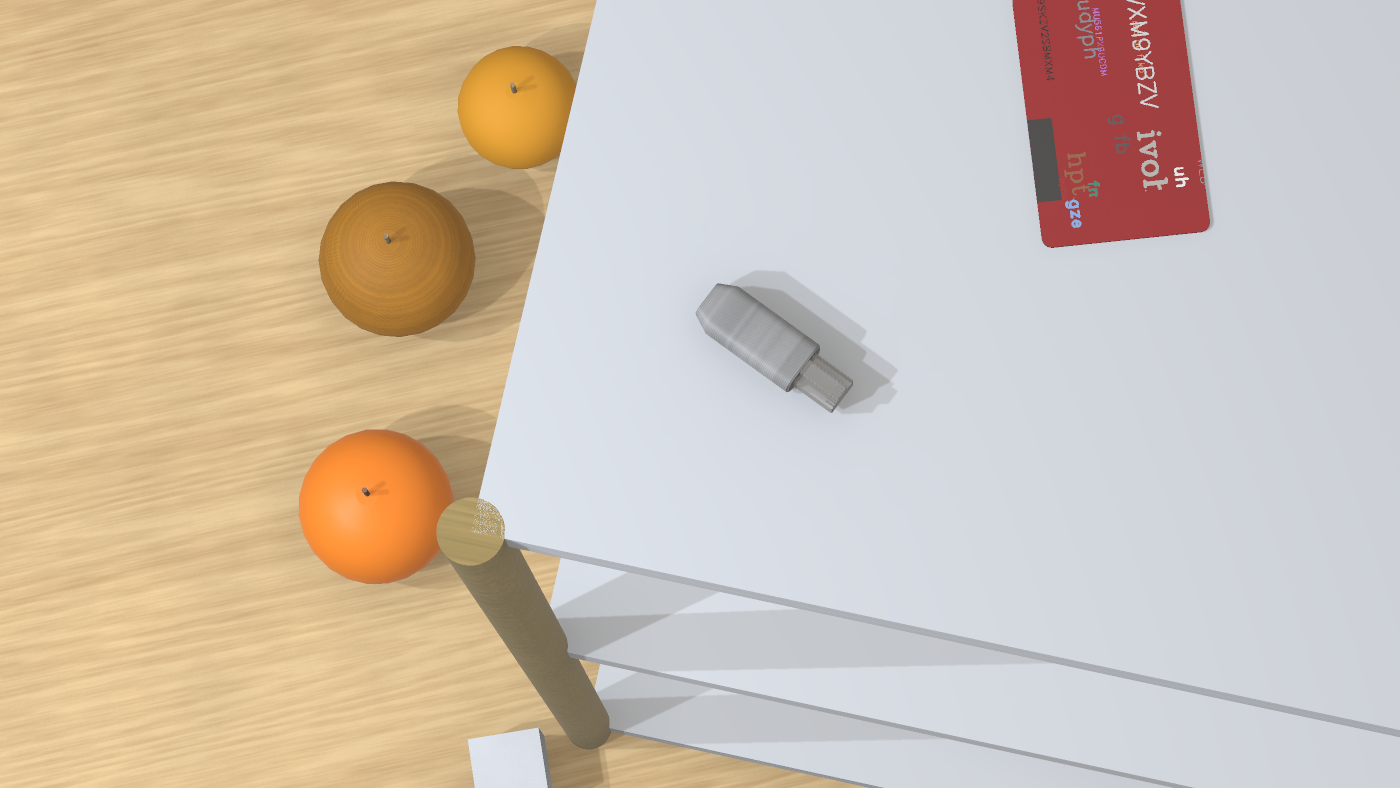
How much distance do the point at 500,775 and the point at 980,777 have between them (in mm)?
226

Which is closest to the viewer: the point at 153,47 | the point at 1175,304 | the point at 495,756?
the point at 1175,304

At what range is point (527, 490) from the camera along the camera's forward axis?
1.070 metres

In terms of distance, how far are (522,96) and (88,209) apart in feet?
0.757

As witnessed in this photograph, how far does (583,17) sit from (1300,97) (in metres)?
0.660

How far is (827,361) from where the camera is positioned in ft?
3.528

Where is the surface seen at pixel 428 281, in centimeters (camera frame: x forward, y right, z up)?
(160.2, -12.9, 5.3)

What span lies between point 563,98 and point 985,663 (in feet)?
1.421

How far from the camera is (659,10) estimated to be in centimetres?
110.1

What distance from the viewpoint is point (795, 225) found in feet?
3.559

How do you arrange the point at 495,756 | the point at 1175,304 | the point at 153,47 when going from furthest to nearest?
the point at 153,47
the point at 495,756
the point at 1175,304

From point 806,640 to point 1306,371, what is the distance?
1.049 ft

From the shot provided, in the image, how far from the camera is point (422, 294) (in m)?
1.603

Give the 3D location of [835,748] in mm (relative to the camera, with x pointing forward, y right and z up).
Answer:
(1595, 64, -167)

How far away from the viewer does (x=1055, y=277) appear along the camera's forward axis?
107.8cm

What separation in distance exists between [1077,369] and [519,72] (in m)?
0.612

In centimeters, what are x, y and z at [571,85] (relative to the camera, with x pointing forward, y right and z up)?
(164.2, -6.2, 15.0)

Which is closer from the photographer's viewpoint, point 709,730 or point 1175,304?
point 1175,304

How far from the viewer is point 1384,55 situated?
42.91 inches

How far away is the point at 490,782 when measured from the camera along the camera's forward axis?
1.579 m

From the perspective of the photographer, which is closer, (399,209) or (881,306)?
(881,306)

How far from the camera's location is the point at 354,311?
5.290ft
